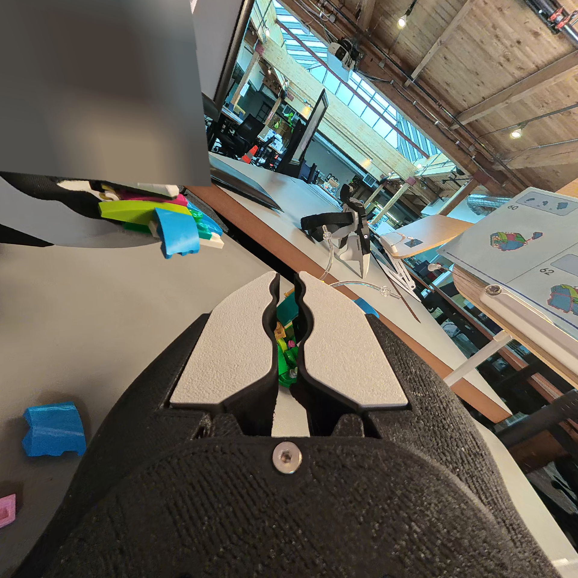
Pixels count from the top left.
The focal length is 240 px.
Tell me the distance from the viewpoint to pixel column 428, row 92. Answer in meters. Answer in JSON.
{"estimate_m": 4.616}
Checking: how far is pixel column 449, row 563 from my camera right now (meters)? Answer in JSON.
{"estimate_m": 0.038}
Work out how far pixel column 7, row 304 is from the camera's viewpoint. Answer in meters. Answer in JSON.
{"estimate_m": 0.129}
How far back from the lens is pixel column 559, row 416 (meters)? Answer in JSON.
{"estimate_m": 0.388}
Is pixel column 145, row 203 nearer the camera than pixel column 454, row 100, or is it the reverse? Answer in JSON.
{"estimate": "pixel column 145, row 203"}
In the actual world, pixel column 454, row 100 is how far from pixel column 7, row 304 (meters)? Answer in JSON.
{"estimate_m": 6.454}
